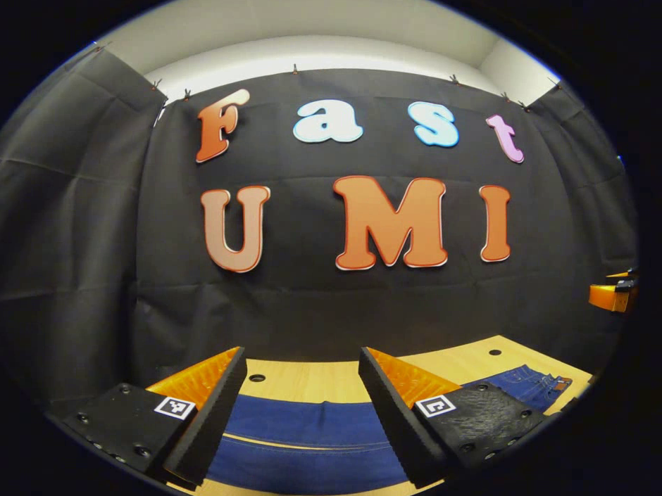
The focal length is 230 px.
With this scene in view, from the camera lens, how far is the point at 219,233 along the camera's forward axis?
69.9 centimetres

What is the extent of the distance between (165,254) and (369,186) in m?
0.797

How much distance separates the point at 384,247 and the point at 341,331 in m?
0.357

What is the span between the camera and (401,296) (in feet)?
2.409

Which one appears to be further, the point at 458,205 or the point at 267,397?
the point at 458,205

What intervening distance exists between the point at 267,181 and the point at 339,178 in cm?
23.3

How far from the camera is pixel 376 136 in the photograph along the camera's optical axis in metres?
0.691

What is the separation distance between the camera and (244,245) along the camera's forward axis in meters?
0.705

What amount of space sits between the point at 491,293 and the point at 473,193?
0.413 metres

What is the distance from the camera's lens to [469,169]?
65.6cm

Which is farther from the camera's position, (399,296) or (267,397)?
(399,296)

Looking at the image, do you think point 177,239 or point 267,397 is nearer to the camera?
point 267,397

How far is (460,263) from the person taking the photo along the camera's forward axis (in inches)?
26.84

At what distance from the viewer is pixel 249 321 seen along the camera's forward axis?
727 mm

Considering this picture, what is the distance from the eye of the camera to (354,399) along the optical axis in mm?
437

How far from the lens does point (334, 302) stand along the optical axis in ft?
2.399

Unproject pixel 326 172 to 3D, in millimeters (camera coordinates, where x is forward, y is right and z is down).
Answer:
(698, -10, -279)

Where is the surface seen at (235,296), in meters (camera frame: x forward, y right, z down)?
(0.719, -0.330, 0.193)

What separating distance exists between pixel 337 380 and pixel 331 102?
1051 mm

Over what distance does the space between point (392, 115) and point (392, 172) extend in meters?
0.271

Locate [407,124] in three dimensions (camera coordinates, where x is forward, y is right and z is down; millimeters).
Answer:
(687, 298, -519)
